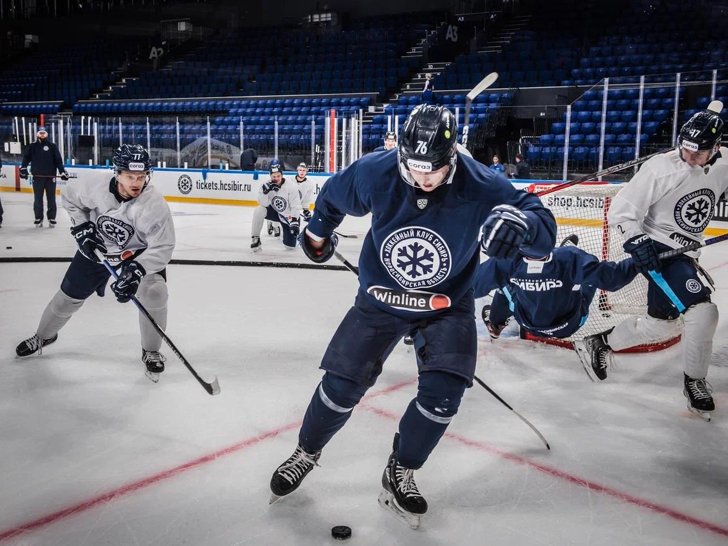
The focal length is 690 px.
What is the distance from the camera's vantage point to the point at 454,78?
15226 millimetres

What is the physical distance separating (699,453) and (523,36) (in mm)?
14843

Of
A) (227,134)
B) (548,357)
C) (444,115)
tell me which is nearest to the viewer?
(444,115)

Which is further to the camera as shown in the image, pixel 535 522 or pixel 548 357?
pixel 548 357

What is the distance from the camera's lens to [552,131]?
32.6 ft

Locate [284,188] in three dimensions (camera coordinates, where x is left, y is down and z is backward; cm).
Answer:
(92, -99, -796)

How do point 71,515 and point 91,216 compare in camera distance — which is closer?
point 71,515

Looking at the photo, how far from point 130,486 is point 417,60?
634 inches

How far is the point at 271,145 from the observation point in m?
12.5

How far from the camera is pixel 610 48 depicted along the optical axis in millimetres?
13288

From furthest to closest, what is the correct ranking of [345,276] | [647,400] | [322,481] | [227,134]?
[227,134] → [345,276] → [647,400] → [322,481]

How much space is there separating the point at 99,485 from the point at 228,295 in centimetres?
300

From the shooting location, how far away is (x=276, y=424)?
107 inches

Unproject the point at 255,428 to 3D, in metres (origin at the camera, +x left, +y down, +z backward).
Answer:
(0.43, 0.61, -2.68)

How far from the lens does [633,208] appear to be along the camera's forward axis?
3.00 meters

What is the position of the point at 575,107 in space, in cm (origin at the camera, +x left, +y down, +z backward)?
(-304, -237, -981)

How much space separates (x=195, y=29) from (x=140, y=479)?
22270 mm

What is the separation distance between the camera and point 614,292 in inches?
175

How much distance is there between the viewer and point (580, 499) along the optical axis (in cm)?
216

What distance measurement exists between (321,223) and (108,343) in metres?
2.17

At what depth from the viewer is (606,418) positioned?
9.35 ft

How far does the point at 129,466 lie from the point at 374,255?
3.70ft

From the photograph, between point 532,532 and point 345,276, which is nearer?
point 532,532
